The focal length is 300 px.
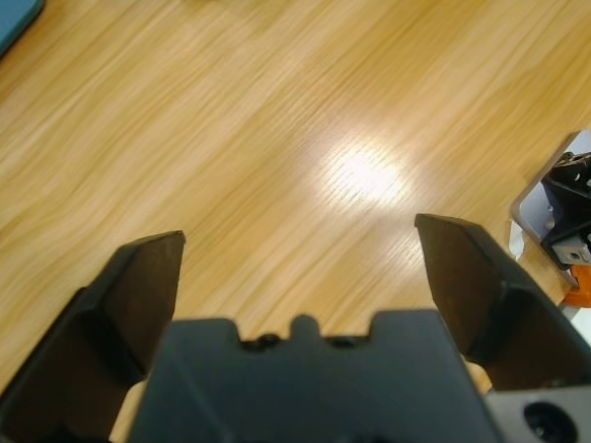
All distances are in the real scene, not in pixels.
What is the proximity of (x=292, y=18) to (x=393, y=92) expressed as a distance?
0.322 ft

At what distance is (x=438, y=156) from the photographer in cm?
26.5

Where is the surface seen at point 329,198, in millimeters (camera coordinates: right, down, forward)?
(28, -19, 249)

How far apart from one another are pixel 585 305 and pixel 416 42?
28.9 cm

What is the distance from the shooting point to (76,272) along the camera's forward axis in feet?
0.71

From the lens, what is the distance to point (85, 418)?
6.5 centimetres

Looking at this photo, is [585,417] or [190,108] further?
[190,108]

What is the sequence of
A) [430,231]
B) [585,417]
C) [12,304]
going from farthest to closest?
[12,304] → [430,231] → [585,417]

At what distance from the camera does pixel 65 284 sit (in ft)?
0.71

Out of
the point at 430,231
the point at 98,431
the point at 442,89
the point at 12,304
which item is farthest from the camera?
the point at 442,89

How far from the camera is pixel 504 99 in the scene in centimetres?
27.6

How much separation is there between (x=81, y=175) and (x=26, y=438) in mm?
211

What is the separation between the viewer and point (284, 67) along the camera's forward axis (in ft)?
0.80

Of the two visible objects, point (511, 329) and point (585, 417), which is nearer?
point (585, 417)

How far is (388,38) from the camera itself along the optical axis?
0.26 meters

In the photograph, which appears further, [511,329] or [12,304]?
[12,304]

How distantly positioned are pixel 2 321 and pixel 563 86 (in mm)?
510

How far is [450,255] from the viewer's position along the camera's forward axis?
96mm

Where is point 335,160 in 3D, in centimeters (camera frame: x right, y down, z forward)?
(3.2, -4.9, 25.0)

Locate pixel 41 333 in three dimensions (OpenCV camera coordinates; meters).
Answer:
(-0.186, 0.081, 0.211)

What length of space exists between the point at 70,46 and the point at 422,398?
0.29 m

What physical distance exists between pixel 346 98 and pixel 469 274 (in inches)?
7.95

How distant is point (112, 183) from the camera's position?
0.729 feet
